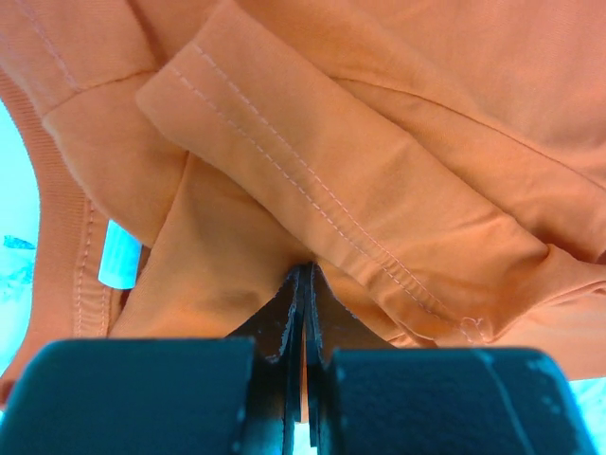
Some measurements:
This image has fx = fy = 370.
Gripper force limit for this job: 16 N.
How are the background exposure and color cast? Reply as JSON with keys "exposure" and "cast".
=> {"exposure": "overexposed", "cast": "cyan"}
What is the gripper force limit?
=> The gripper force limit is 16 N.
Could you check which is nearer to the camera, the stitched hem near (312, 204) or the point at (195, 62)?
=> The point at (195, 62), it seems.
What's the camera depth reading for the point near (120, 254)? Give it in centimeters.
=> Depth: 12.5 centimetres.
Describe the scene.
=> A crumpled orange-brown garment or cloth lies on a bright, pale cyan surface. A small bright blue object pokes out from under its folds on the left. Dark gripper jaws reach in from the bottom edge.
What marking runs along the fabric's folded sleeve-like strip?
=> Two parallel rows of stitching
Could you work out the distance between the stitched hem near (312, 204) and the point at (195, 62)? Give it in centimeters.
=> roughly 5.3 centimetres
